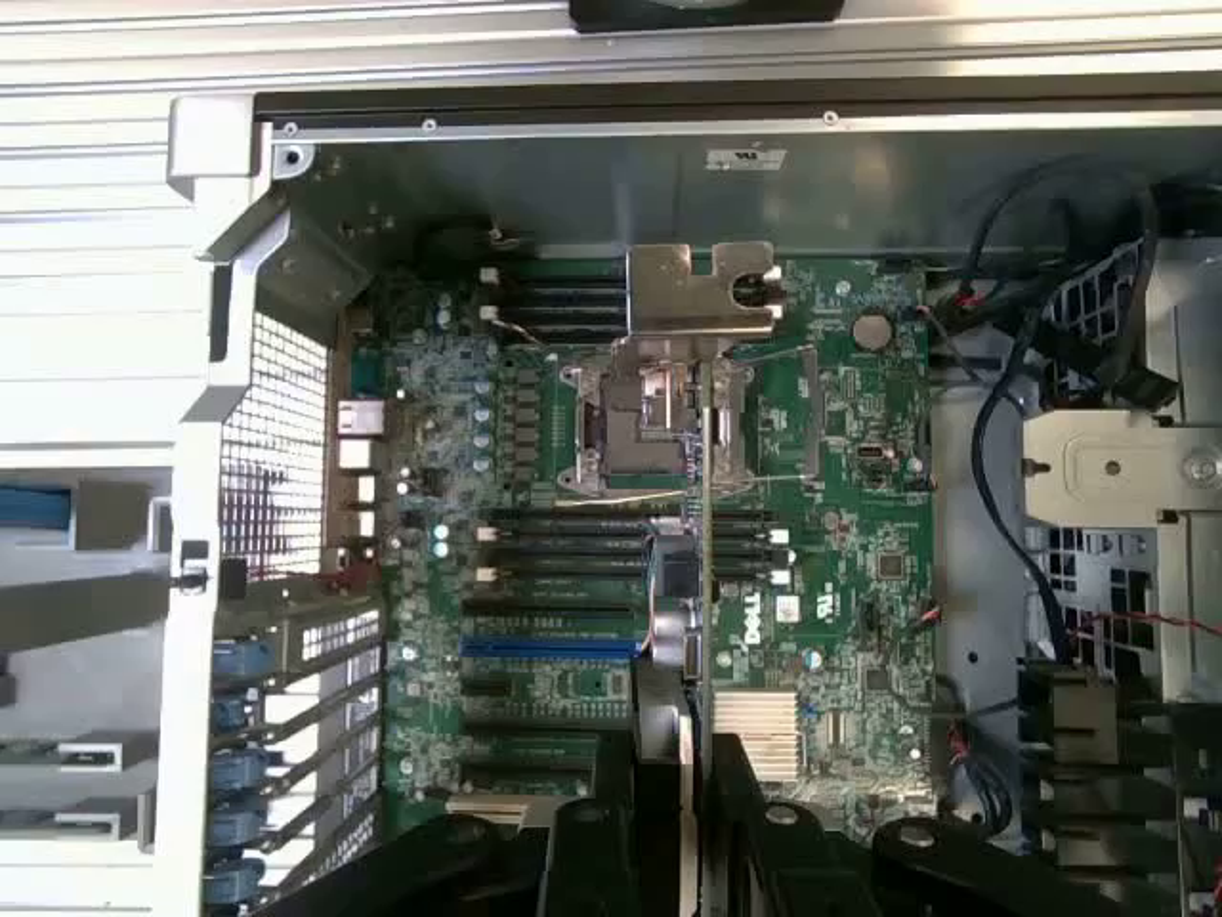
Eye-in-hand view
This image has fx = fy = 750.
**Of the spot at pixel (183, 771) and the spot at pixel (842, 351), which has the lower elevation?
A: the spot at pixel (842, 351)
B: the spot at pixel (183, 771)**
A

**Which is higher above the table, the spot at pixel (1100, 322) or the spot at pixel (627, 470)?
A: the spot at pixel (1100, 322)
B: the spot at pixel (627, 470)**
A

